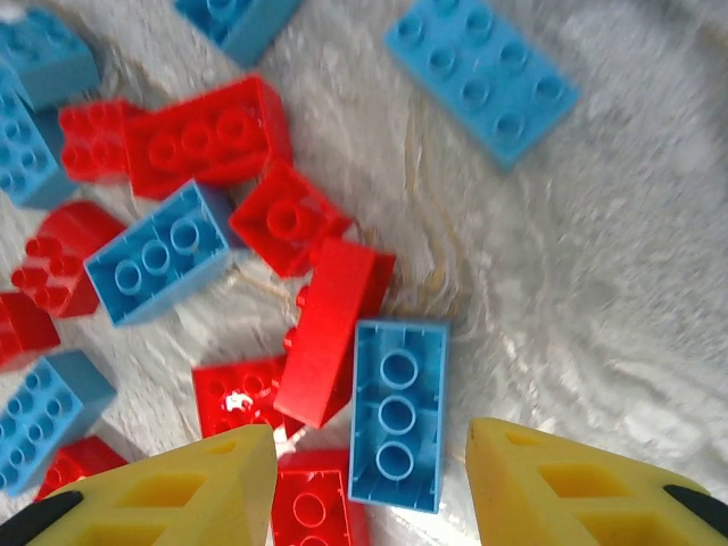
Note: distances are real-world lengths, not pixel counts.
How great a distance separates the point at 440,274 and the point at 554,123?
0.065m

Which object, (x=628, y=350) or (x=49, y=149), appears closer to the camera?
(x=628, y=350)

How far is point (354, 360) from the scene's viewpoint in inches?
6.04

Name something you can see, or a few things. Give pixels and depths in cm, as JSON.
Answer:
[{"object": "upside-down blue brick", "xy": [396, 412], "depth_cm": 15.6}, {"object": "tilted red brick", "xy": [328, 330], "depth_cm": 14.9}]

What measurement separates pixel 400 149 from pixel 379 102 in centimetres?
2.1

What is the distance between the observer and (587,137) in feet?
0.512

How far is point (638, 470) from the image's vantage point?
0.218 ft

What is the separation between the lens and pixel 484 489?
81mm

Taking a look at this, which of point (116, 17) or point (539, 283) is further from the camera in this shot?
point (116, 17)

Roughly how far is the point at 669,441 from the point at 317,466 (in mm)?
125

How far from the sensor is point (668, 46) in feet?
0.489

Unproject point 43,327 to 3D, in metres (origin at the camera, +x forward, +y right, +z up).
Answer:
(0.215, -0.158, -0.026)

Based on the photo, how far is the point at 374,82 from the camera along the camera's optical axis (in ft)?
0.577

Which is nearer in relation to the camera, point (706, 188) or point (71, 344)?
point (706, 188)

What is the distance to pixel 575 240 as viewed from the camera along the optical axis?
157mm

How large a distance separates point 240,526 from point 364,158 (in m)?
0.138

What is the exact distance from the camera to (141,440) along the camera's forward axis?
0.208m

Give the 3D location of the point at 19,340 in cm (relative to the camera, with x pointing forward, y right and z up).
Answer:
(20.4, -16.0, -3.1)
